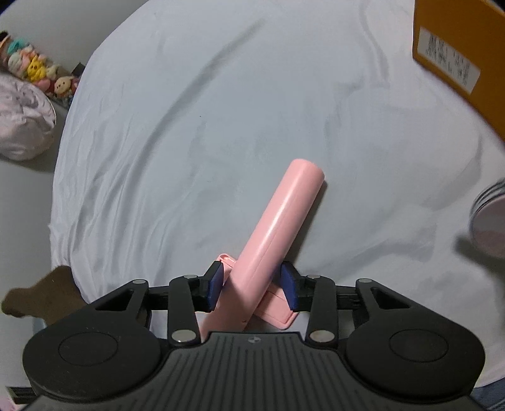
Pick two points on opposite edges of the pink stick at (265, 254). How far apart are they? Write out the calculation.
Real size: about 2.5 cm
Endpoints: (246, 244), (280, 262)
Apparent size = sqrt((280 - 246)^2 + (262 - 244)^2) = 38 px
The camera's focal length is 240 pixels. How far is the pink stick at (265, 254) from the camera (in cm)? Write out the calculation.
Depth = focal length * real size / apparent size = 240 * 2.5 / 38 = 15.8 cm
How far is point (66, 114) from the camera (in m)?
1.271
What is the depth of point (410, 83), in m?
0.161
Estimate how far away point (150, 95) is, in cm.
31.2
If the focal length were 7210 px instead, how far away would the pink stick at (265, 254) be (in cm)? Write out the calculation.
Depth = focal length * real size / apparent size = 7210 * 2.5 / 38 = 474.3 cm
